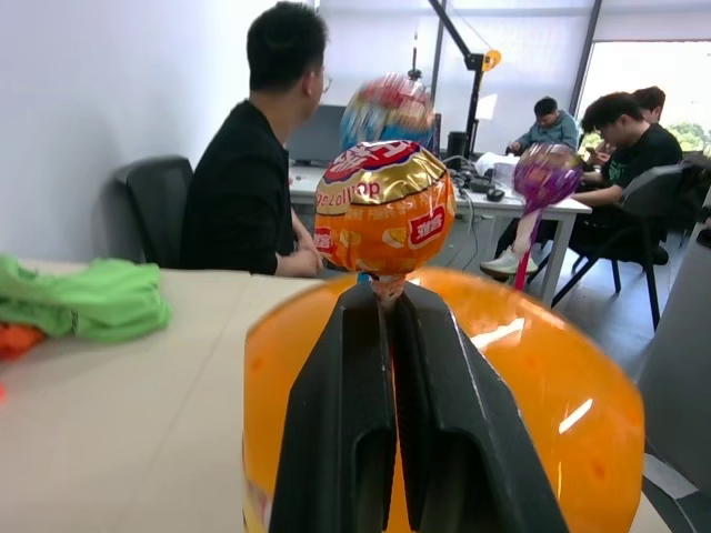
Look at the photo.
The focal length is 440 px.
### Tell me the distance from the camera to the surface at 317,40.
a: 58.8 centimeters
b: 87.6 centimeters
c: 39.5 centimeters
b

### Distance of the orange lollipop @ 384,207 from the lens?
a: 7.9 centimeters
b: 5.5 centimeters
a

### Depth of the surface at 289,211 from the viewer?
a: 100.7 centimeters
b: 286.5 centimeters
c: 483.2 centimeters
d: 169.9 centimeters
a

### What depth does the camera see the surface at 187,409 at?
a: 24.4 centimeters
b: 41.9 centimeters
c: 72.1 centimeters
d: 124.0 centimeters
b

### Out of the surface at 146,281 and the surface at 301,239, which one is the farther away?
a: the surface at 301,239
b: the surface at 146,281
a

